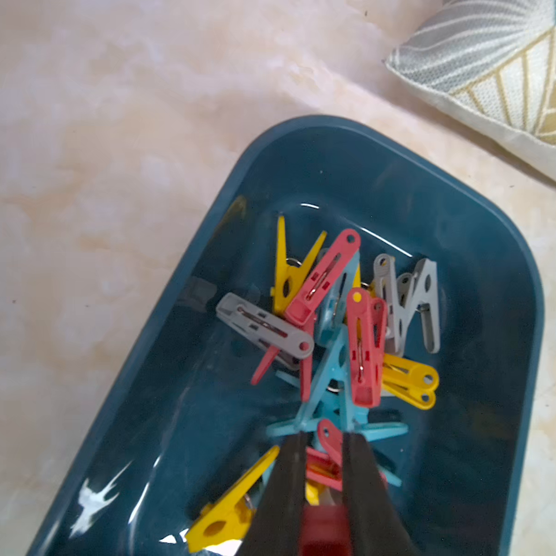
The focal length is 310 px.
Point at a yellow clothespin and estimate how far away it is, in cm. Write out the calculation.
Location: (408, 377)
Edge pixels: (382, 375), (434, 390)
Size in pixels = sqrt((434 - 382)^2 + (390 - 375)^2) = 54 px
Actual size: about 2.6 cm
Distance from the camera = focal length * actual size / size in pixels = 310 * 2.6 / 54 = 14.9 cm
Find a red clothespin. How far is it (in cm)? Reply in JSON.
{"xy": [365, 309], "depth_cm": 15.7}
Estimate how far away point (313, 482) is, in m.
0.159
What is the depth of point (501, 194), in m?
0.253
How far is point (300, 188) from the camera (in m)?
0.188
